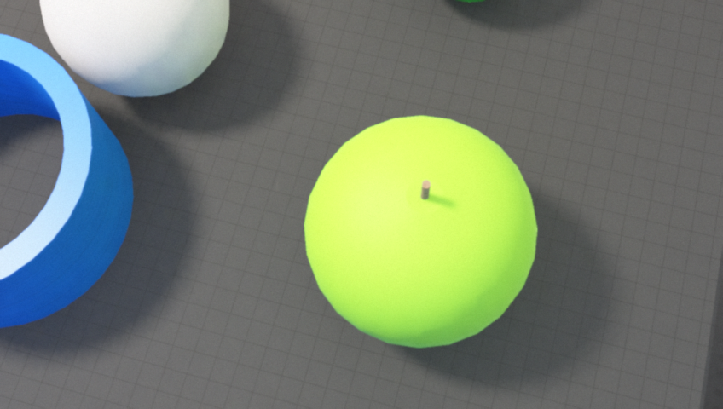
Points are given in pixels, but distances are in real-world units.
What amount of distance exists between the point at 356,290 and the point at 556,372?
0.089 m

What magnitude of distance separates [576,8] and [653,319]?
128 millimetres

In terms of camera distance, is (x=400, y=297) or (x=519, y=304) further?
(x=519, y=304)

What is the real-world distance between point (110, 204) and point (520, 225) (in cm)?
14.2

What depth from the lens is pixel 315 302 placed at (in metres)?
0.302

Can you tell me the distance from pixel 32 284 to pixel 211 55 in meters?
0.101

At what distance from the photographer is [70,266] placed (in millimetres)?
283

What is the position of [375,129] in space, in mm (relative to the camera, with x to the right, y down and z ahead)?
(4, -24, 263)

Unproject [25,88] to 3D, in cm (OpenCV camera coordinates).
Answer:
(-12.2, -4.2, 30.4)

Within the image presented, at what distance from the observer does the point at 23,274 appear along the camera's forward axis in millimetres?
264

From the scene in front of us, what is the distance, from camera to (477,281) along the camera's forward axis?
0.798 feet

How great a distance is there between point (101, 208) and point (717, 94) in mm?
234

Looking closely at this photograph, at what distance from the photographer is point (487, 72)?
33.1 cm

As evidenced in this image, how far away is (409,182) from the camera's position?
0.243 meters

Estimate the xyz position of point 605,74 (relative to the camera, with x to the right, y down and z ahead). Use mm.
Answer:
(96, -51, 329)

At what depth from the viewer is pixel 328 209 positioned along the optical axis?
252mm

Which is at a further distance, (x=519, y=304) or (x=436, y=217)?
(x=519, y=304)

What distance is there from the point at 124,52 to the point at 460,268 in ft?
0.442

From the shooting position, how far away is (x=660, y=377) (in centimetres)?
29.1

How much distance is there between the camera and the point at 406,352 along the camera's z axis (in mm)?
296
